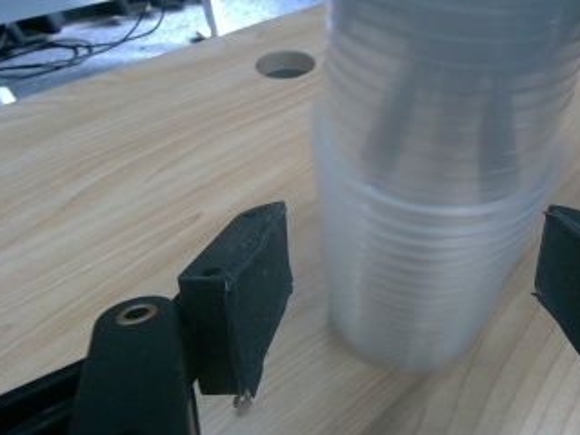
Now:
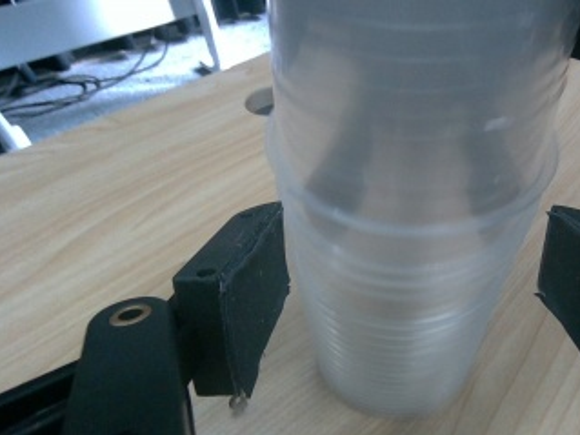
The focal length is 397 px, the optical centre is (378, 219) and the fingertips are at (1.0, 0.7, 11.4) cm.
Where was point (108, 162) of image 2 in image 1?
[117, 116]
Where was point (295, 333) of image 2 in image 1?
[310, 285]
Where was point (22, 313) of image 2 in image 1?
[37, 256]
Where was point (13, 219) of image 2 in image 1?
[21, 166]
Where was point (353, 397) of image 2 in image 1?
[364, 350]
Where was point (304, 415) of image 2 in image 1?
[319, 360]
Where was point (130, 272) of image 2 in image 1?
[143, 221]
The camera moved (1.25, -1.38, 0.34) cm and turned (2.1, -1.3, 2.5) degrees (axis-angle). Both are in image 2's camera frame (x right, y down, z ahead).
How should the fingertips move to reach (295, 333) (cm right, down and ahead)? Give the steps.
Same point in image 1: (310, 285)
Lens distortion: small
Corrected for the turn = (310, 285) rotated by (-2.1, 1.3, -2.5) degrees = (322, 303)
Parallax in y = 303 - 333 = -30 px
Pixels from centre = 303 - 219 = 84 px
Depth = (focal length * move down - pixels from centre * move ahead) / parallax = (397 * (-1.38) - 84 * 0.34) / (-30) = (-547.86 - 28.56) / (-30) = -576.42 / (-30) = 19.2 cm
Right of the camera = (x - centre x) * depth / focal length = (295 - 378) * 19.2 / 397 = -4.0 cm
Down from the camera = (y - centre y) * depth / focal length = (333 - 219) * 19.2 / 397 = 5.5 cm
Offset = (right, down, depth) - fingertips = (-4.0, 5.5, 19.2) - (1.0, 0.7, 11.4) = (-5.0, 4.8, 7.8) cm
Would closing now pinch that exact spot? no
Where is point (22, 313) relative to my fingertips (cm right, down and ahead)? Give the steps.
Same point in image 1: (37, 256)
Lens distortion: small
Corrected for the turn = (37, 256) rotated by (-2.1, 1.3, -2.5) degrees = (53, 284)
Parallax in x = 53 - 22 = 31 px
Pixels from centre = 53 - 378 = -325 px
Depth = (focal length * move right - pixels from centre * move ahead) / parallax = (397 * 1.25 - (-325) * 0.34) / 31 = (496.25 - (-110.5)) / 31 = 606.75 / 31 = 19.6 cm
Right of the camera ≈ -17.8 cm
Down from the camera ≈ 4.7 cm
Offset = (right, down, depth) - fingertips = (-17.8, 4.7, 19.6) - (1.0, 0.7, 11.4) = (-18.8, 4.0, 8.2) cm
Would closing now pinch that exact spot? no
